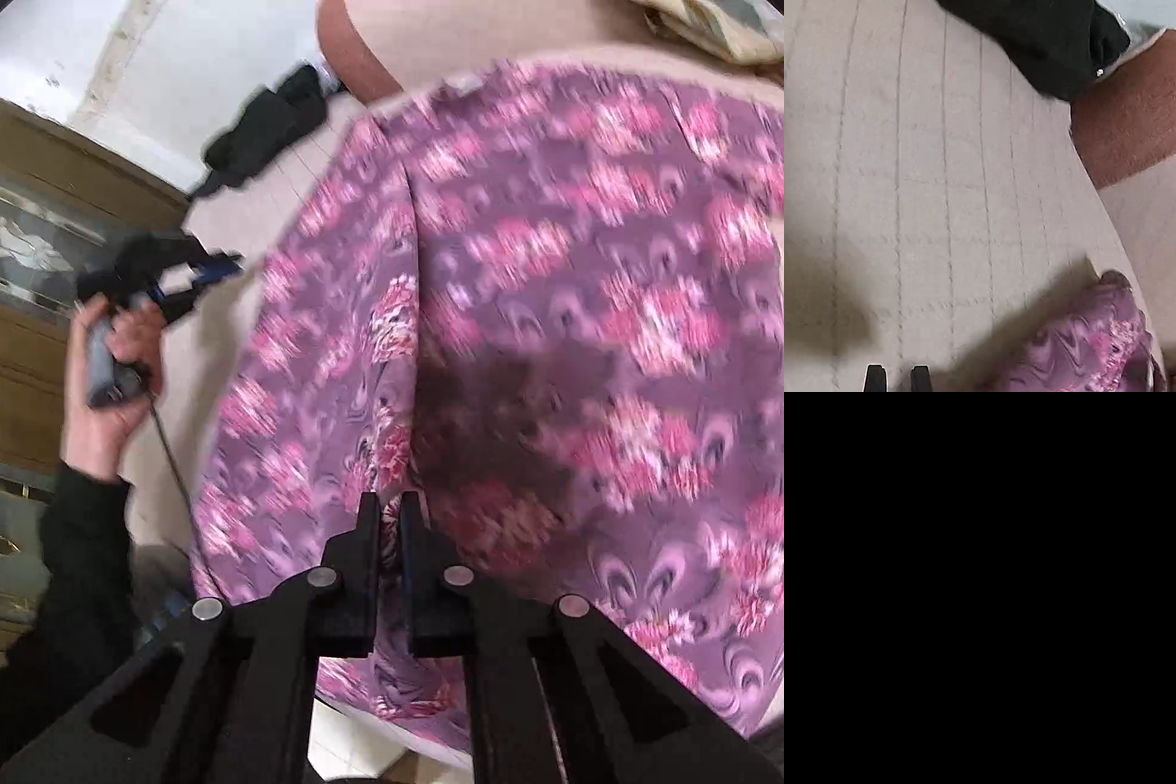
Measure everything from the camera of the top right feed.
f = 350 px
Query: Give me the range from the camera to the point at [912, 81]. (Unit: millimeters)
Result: 199
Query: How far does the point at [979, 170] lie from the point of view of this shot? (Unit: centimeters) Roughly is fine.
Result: 22
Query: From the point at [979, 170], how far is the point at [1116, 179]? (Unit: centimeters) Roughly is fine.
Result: 24
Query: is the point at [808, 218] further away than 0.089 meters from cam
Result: Yes.
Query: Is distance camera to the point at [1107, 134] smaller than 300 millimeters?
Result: No.
